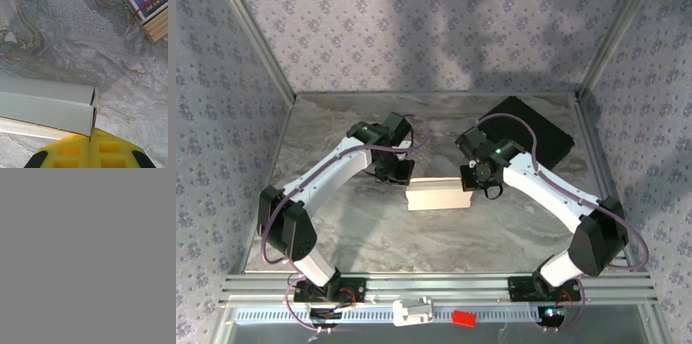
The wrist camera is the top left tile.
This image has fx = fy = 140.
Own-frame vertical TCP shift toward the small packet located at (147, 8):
up
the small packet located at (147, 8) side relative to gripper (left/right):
right
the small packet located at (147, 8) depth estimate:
18.8 centimeters
